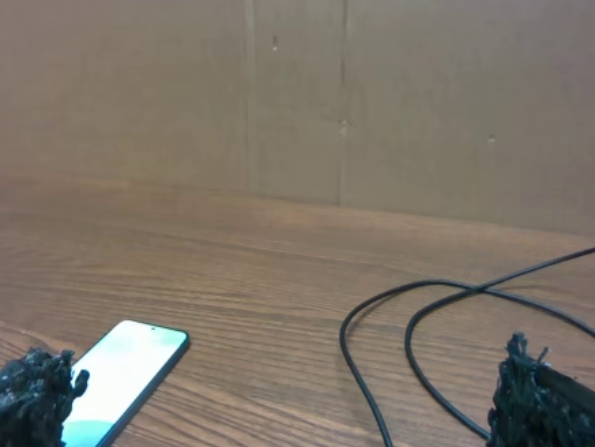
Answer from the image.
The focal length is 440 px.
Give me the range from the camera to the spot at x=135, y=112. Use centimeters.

It's 72.5 centimeters away.

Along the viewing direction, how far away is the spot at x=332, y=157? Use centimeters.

Estimated at 63.9 centimeters.

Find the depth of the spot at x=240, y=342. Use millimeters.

Around 389 millimeters.

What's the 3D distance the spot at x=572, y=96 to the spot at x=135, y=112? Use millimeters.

627 millimeters

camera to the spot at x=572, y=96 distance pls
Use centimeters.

Around 50.8 centimeters.

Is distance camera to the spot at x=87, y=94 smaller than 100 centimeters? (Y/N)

Y

